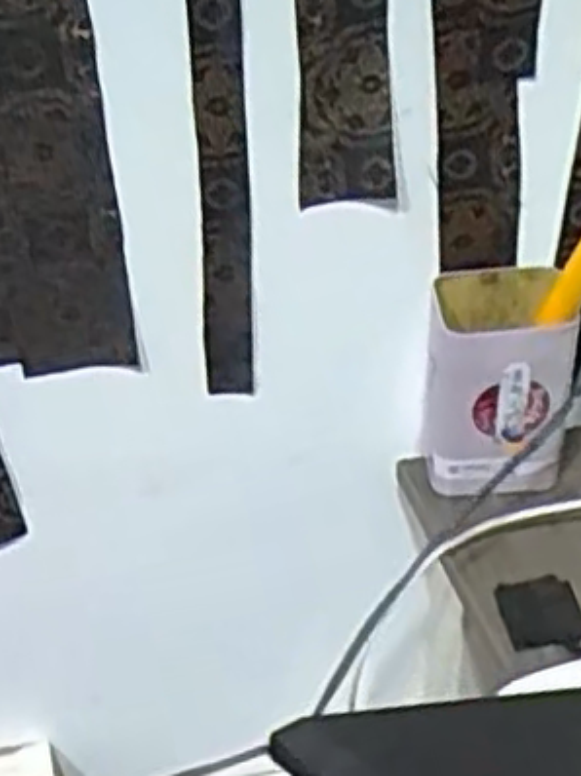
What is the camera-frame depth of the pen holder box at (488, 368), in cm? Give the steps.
Edge pixels: (515, 266), (498, 492)
Actual span across the line of sight ≈ 12.9 cm
Span in the image = √((515 − 498)² + (492 − 266)²) = 227 px
Focal length ≈ 1190 px
Depth = focal length × actual span / span in the image = 1190 × 12.9 / 227 = 67.6 cm
